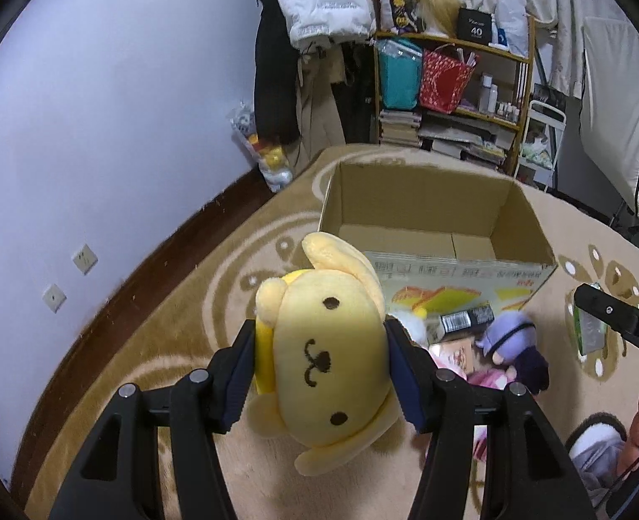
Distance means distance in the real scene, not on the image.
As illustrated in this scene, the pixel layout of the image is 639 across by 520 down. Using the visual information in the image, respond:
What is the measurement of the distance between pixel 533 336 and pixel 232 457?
1.065 ft

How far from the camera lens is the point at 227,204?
1.226 m

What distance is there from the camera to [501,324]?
21.6cm

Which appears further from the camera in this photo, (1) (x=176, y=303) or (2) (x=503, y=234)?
(1) (x=176, y=303)

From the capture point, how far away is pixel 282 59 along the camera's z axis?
2.611 ft

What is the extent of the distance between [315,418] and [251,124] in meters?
1.162

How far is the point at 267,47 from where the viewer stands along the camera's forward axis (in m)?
0.767

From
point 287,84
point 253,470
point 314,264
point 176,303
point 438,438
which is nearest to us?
point 438,438

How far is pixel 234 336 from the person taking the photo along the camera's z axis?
0.293 meters

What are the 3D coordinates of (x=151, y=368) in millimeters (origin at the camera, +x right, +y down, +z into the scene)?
(-215, 139, 260)

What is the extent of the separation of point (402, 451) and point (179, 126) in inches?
46.14

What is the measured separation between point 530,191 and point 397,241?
0.415 meters

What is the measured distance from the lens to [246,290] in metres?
0.336

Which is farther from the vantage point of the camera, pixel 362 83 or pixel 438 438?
pixel 362 83

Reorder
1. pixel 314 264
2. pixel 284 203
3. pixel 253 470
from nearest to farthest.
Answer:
pixel 314 264
pixel 253 470
pixel 284 203

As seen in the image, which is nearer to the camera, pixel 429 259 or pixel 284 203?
pixel 429 259

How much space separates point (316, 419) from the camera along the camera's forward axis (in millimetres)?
84

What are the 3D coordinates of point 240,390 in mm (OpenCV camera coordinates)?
(-28, 46, 79)

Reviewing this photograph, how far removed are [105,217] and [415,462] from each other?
109.1cm

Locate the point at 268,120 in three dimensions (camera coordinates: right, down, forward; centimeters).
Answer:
(-21.6, -58.9, 96.8)

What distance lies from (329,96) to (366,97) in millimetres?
218

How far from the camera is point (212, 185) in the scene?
1.124 meters

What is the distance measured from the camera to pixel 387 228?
0.365 m
